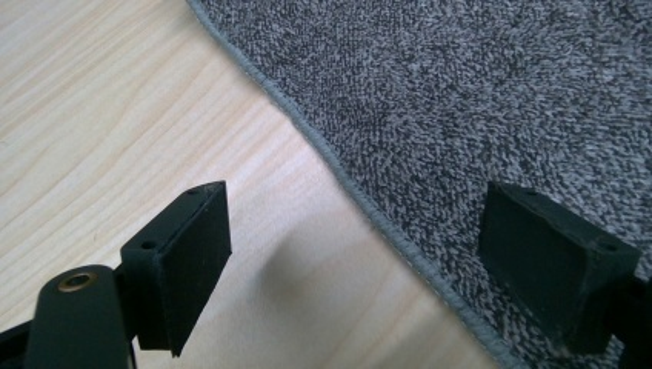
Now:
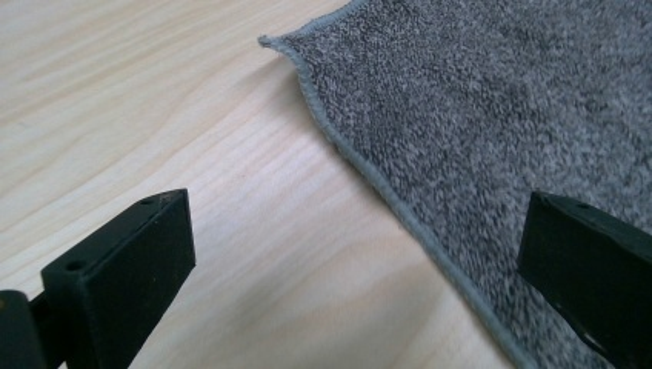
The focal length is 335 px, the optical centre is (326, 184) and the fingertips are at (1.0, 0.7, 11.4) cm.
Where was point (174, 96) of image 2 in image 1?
[127, 93]
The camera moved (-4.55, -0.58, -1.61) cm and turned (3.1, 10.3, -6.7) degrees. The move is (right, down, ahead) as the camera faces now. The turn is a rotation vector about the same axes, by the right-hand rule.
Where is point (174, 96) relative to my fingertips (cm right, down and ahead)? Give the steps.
In image 1: (127, 93)
Lens distortion: small
Corrected for the turn = (127, 93) rotated by (-3.1, -10.3, 6.7) degrees = (52, 73)
Disparity in x = 52 - 174 = -122 px
Pixels from centre = 52 - 326 = -274 px
Depth = (focal length * move right - pixels from centre * move ahead) / disparity = (335 * (-4.55) - (-274) * (-1.61)) / (-122) = (-1524.25 - 441.14) / (-122) = -1965.39 / (-122) = 16.1 cm
Right of the camera = (x - centre x) * depth / focal length = (174 - 326) * 16.1 / 335 = -7.3 cm
Down from the camera = (y - centre y) * depth / focal length = (96 - 184) * 16.1 / 335 = -4.2 cm
From the fingertips = (right, down, depth) - fingertips = (-7.3, -4.2, 16.1) - (1.0, 0.7, 11.4) = (-8.3, -4.9, 4.7) cm
Between the fingers? no
